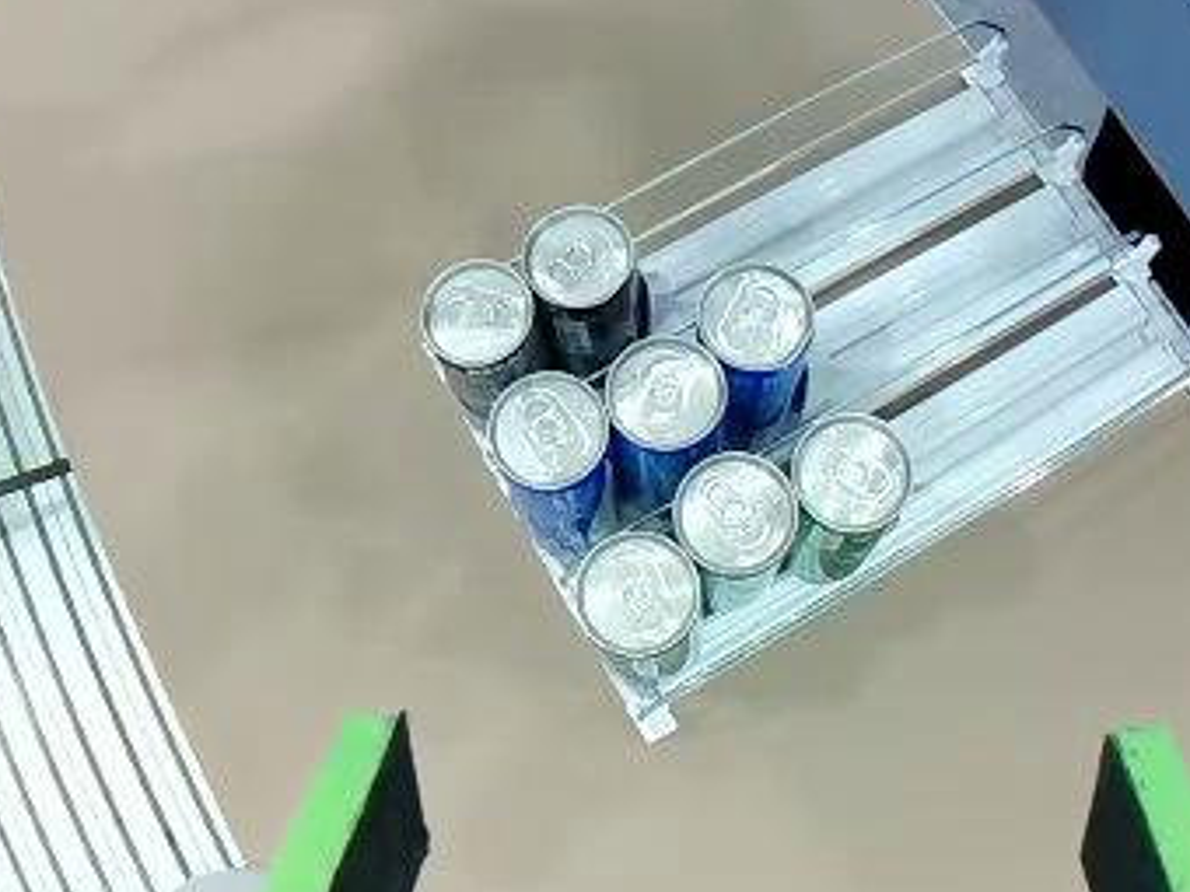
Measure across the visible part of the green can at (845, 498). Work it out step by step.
Real size ≈ 4.4 cm
Opposite edges: (798, 497), (903, 500)
Size in the image = sqrt((903 - 798)^2 + (500 - 497)^2) = 105 px
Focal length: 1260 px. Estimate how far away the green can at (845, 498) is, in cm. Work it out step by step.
Depth = focal length * real size / size in the image = 1260 * 4.4 / 105 = 52.8 cm
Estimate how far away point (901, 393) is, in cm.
68.0
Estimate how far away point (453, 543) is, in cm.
65.3
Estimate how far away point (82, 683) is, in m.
0.747
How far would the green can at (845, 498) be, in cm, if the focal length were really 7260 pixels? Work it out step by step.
Depth = focal length * real size / size in the image = 7260 * 4.4 / 105 = 304.2 cm
